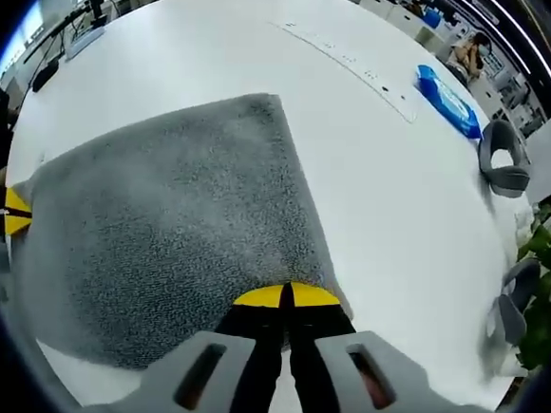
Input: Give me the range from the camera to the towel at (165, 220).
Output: Roughly 116 mm.
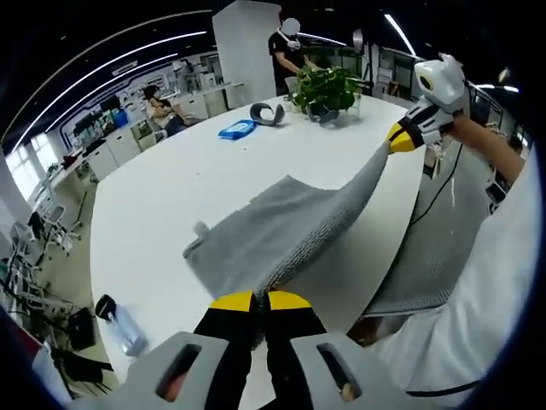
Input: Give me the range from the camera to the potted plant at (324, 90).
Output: Roughly 709 mm.
